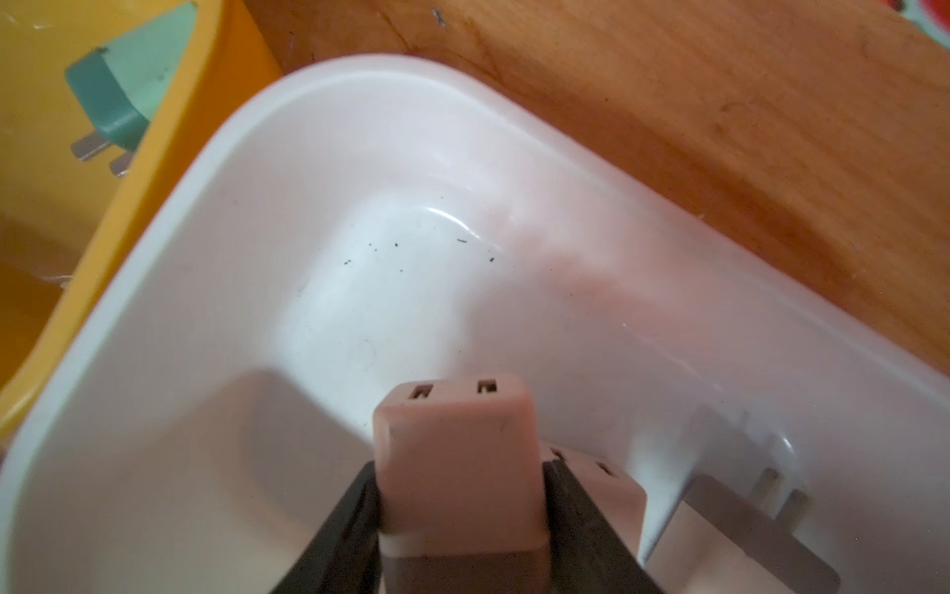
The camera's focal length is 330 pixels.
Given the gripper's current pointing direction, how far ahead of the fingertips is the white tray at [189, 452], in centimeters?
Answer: approx. 1.3 centimeters
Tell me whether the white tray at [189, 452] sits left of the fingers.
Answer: yep
